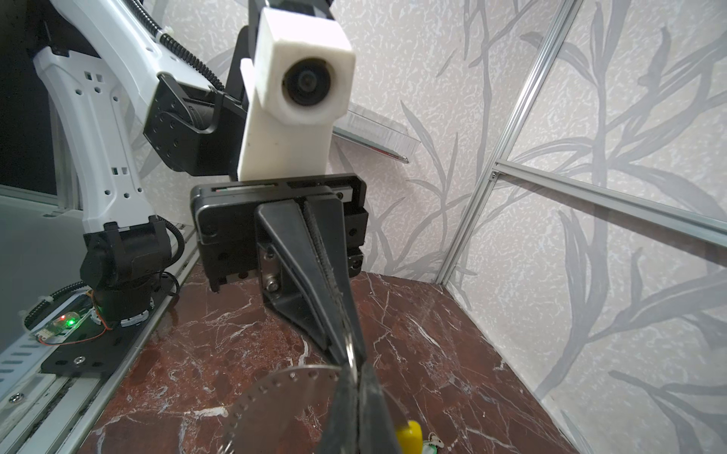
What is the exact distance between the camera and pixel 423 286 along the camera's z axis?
79.3 centimetres

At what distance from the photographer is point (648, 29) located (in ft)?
1.628

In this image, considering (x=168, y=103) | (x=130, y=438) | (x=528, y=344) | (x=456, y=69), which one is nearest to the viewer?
(x=168, y=103)

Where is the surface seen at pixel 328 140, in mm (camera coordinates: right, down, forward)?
(-15, -48, 149)

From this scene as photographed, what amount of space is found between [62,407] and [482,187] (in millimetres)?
927

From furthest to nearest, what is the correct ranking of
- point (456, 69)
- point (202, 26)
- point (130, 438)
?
point (456, 69), point (202, 26), point (130, 438)

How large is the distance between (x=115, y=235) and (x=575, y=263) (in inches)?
31.29

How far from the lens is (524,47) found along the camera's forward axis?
2.217 feet

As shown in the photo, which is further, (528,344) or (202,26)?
(528,344)

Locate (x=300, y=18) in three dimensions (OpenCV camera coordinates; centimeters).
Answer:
(-2.0, -7.3, 9.5)

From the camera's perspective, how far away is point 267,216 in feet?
0.410

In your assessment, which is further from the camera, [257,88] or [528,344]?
[528,344]

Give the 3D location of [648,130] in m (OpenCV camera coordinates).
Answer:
(0.540, -0.170, 0.469)

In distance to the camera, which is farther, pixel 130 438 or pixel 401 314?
pixel 401 314

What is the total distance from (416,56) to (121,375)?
2.613 feet

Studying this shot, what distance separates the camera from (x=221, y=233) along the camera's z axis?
0.128 meters

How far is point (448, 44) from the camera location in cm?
64.1

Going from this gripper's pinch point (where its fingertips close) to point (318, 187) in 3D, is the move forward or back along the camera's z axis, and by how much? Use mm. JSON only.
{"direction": "forward", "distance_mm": 62}

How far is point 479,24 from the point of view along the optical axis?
636 millimetres

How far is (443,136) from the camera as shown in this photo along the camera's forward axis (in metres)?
0.724

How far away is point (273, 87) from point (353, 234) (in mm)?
102

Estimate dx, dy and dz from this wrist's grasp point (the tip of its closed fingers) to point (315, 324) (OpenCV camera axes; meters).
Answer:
(-0.018, -0.007, 0.030)

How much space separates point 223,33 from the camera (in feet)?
1.810

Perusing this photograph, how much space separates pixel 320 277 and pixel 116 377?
0.382 m

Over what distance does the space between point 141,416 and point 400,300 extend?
1.755 ft

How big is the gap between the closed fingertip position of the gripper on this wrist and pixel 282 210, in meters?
0.077

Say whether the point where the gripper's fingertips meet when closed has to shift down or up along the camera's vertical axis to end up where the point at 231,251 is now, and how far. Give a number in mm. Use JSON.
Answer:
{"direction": "up", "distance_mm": 39}
